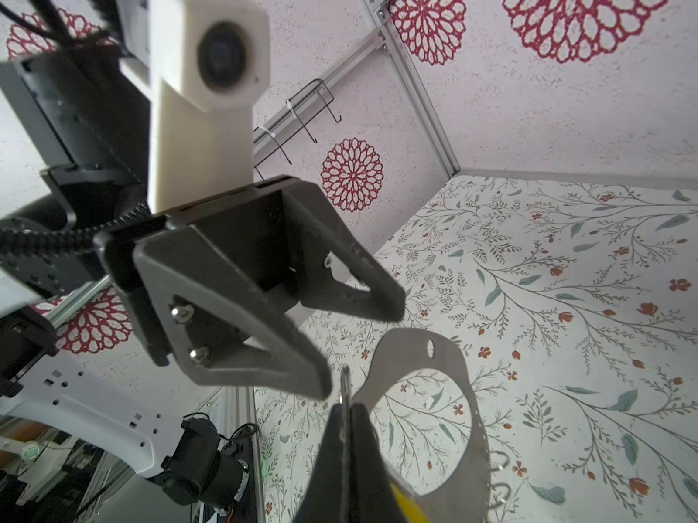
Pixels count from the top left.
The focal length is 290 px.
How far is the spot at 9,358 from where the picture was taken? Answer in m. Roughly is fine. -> 0.31 meters.
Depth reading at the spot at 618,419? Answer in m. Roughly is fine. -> 0.27 meters.
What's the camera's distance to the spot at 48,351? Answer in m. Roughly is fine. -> 0.34 meters.
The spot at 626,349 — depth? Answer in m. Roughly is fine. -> 0.31 meters.
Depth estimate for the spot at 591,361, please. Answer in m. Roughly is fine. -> 0.32 meters.
